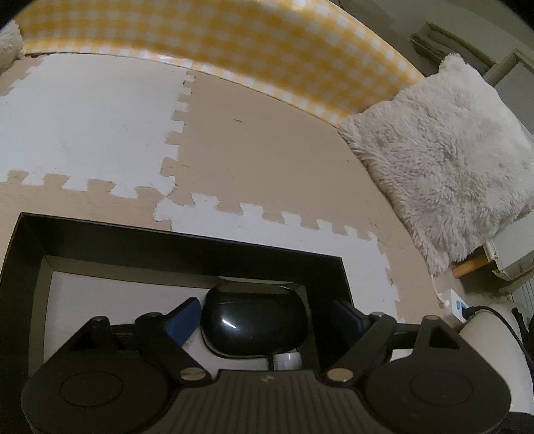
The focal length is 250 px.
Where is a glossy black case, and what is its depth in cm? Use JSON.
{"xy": [254, 326], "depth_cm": 14.9}
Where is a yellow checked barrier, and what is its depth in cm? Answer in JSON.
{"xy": [234, 50], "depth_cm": 31.8}
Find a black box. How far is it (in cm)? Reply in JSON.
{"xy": [187, 244], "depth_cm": 12.5}
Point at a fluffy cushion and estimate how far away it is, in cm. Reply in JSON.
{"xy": [444, 160], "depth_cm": 32.9}
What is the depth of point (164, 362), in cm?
6.5
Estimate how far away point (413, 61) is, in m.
1.235
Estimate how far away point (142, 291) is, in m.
0.154
